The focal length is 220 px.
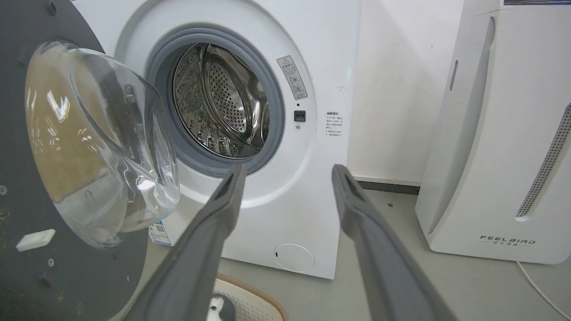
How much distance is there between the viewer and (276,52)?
39.3 centimetres

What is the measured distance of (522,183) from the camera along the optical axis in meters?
0.51

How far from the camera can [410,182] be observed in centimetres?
94.3

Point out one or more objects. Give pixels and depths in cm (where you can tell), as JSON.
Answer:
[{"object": "machine", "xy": [321, 58], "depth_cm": 36.3}, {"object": "door", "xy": [67, 134]}, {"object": "white FEELBIRD appliance", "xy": [504, 134], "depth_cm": 47.3}]

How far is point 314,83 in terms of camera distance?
382mm

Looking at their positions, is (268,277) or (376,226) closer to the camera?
(376,226)

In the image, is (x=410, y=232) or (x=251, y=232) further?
(x=410, y=232)

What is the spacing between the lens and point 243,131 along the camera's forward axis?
2.968 feet

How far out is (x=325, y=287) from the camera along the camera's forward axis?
0.61 m

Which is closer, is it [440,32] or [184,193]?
[184,193]

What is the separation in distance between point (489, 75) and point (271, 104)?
463mm

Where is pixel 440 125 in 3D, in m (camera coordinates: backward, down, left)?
(-0.653, -0.098, -0.467)

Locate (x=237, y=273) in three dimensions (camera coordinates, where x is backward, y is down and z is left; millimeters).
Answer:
(-650, 344, 145)

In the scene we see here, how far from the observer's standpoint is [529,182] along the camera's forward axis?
50.2 cm

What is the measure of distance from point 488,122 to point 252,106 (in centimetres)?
69.9

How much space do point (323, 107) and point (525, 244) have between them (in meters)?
0.73

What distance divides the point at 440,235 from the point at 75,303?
81.2 centimetres

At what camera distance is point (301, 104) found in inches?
16.67
